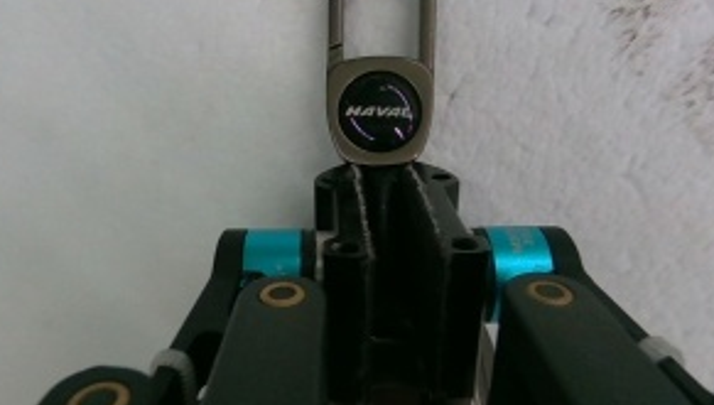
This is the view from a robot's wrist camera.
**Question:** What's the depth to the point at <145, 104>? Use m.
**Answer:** Roughly 0.114 metres

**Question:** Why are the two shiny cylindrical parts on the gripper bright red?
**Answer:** They're teal, not red.

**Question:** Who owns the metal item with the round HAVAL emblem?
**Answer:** I can't tell from the photo who owns it.

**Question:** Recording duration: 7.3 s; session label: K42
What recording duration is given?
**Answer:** 7.3 s

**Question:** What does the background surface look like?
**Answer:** Plain and whitish, with a rough texture on the right

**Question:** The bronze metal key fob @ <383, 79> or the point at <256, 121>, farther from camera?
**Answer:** The point at <256, 121>

